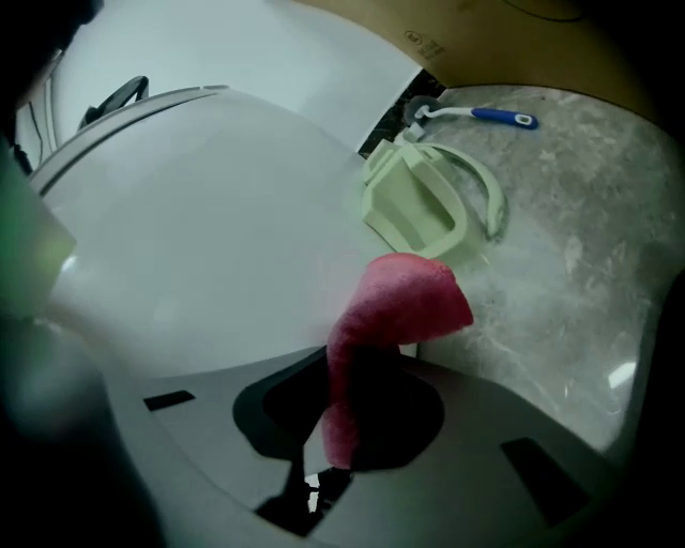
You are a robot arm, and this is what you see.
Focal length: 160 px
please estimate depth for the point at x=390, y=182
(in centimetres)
I'd estimate 18 cm.
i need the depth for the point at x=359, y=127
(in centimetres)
The depth is 41 cm.
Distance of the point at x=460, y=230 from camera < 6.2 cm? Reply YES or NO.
NO
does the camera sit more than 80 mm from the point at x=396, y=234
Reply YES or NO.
YES
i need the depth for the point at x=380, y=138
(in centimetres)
Around 42 cm.
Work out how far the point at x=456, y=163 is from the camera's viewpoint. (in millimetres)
Its depth is about 203 mm.
